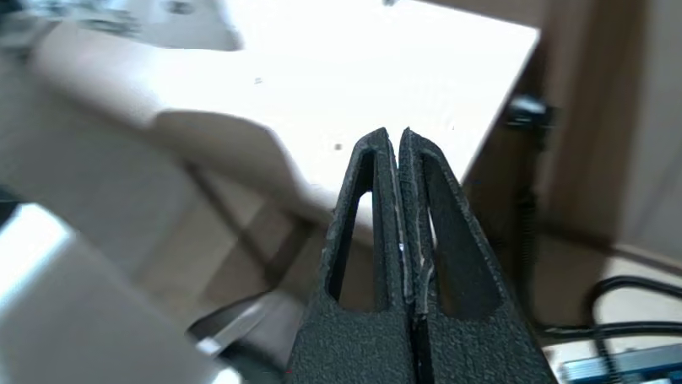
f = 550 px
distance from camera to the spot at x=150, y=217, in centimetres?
136.7
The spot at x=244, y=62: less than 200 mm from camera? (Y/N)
N
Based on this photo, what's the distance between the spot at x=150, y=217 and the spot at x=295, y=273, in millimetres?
418
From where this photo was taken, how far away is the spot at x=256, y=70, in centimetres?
49.2
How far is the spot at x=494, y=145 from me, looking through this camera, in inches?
17.5
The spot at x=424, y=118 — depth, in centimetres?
42.3
